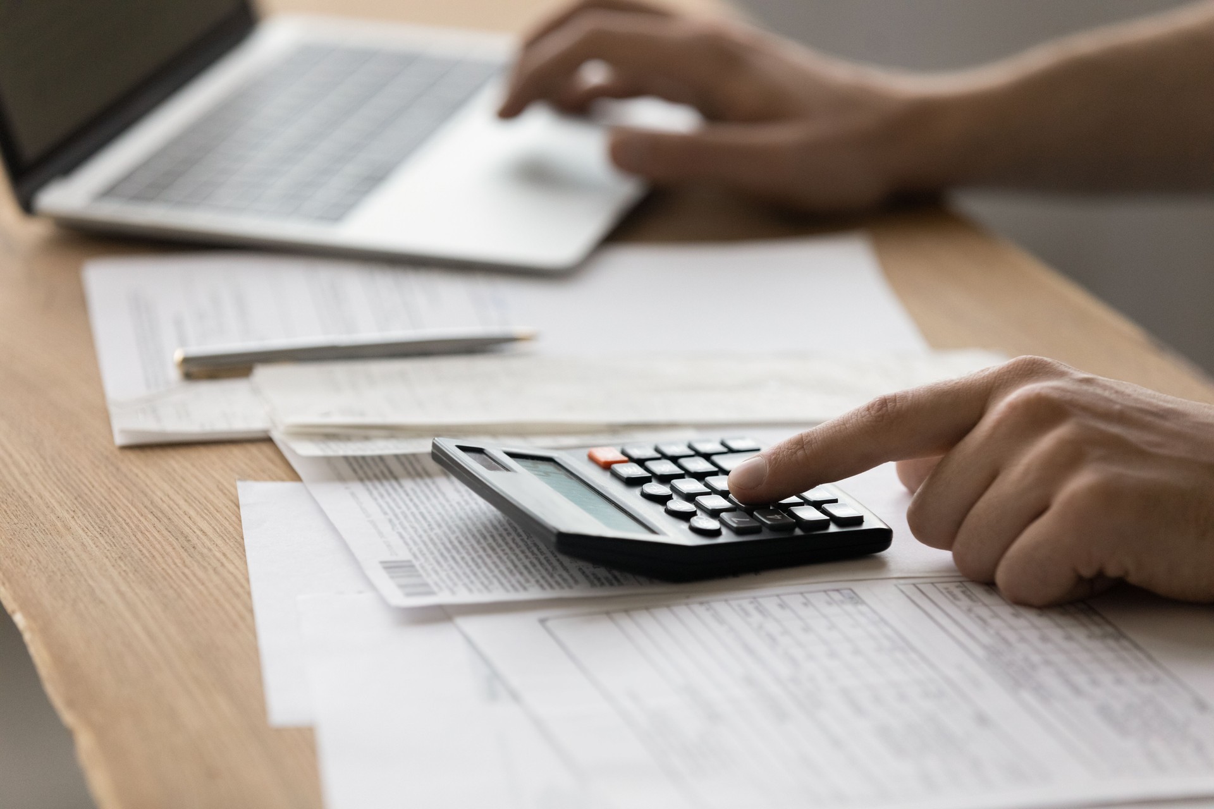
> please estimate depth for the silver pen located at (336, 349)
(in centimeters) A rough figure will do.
The silver pen located at (336, 349) sits about 65 cm away.
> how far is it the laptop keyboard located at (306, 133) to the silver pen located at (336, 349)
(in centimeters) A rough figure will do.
Around 22 cm.
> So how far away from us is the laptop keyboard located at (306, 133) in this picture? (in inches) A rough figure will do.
It's roughly 33 in from the lens.
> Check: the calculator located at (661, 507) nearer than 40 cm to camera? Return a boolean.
False
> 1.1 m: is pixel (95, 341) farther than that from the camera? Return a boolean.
False
